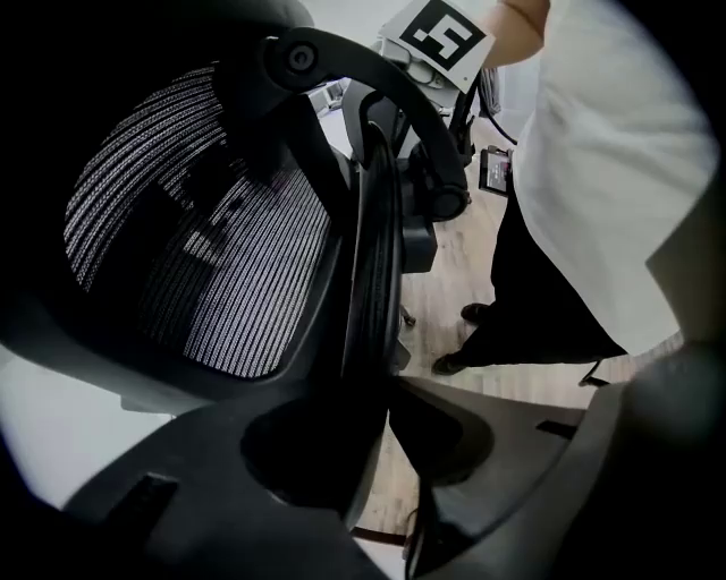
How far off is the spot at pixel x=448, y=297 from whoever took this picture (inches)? The camera is 46.6 inches from the spot at pixel x=448, y=297.
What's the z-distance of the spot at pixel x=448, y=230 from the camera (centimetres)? I'd say 140.7 centimetres.
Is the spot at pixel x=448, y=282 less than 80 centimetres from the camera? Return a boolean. False
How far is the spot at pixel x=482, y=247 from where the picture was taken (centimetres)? 124.6 centimetres or so.
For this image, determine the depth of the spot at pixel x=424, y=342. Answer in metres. Maybe 1.109 metres.
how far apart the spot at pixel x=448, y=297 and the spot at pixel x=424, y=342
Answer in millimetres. It comes to 378 millimetres.
